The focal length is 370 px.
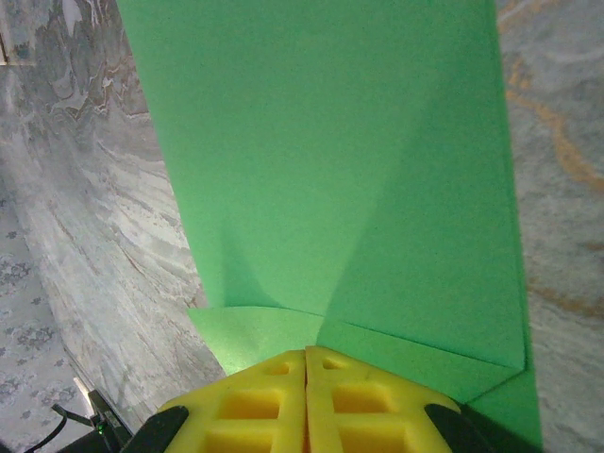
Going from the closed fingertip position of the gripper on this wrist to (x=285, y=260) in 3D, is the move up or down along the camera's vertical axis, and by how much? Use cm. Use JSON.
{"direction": "up", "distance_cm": 2.7}

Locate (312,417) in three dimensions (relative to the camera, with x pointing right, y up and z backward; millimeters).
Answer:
(2, -32, -61)

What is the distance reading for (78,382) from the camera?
62.1 centimetres

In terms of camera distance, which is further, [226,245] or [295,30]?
[226,245]

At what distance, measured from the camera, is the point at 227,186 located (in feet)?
0.327

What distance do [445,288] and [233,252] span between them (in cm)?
6.5

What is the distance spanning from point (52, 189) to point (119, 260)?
13.5cm

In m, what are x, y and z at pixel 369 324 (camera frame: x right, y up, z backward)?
(0.014, -0.020, -0.076)

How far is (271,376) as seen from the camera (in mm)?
76

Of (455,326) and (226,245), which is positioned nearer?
(455,326)

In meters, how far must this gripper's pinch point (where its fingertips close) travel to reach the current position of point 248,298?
0.027

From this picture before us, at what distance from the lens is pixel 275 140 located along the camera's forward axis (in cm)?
8.1

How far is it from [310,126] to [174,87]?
5.5 cm

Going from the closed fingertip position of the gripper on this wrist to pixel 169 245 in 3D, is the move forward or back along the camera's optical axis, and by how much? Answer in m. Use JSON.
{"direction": "forward", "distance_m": 0.050}

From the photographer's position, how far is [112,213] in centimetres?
18.6

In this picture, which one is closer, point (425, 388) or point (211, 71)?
point (425, 388)

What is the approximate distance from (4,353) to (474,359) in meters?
0.746

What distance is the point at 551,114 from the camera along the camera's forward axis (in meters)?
0.043

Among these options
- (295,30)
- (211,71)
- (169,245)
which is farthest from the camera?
(169,245)

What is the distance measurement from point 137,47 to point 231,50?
0.169 ft

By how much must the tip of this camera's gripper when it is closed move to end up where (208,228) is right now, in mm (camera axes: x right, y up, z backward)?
(-31, 35, -22)

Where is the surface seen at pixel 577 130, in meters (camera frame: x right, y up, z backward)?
(0.032, 0.011, -0.042)

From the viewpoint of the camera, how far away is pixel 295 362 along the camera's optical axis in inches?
3.20

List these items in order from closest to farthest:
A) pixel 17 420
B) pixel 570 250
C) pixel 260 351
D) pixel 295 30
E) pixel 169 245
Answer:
pixel 570 250
pixel 295 30
pixel 260 351
pixel 169 245
pixel 17 420

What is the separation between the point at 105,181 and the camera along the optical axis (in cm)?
18.0

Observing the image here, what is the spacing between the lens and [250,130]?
86mm

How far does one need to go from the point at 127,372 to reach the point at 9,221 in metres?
0.463
